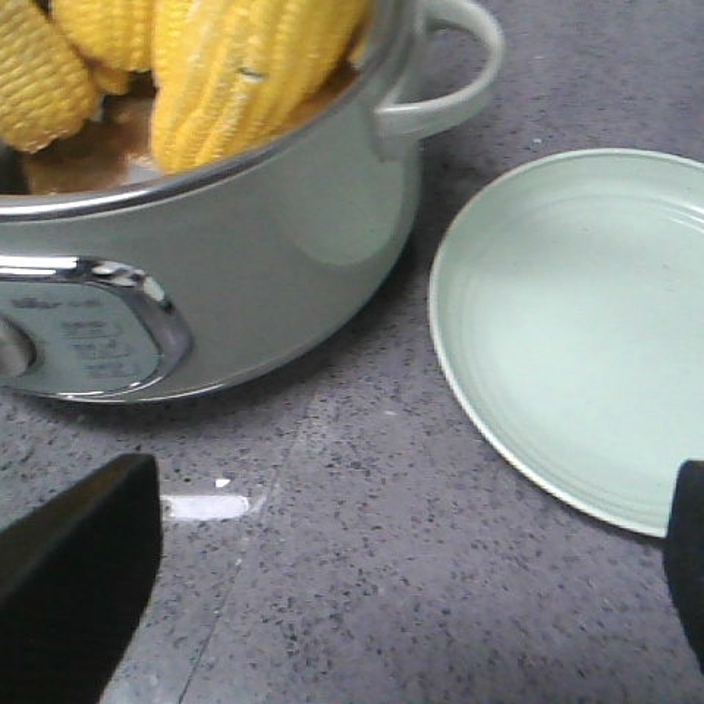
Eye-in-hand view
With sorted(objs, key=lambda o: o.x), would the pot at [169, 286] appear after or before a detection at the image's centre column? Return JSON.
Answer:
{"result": "before"}
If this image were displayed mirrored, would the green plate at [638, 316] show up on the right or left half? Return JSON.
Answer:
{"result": "left"}
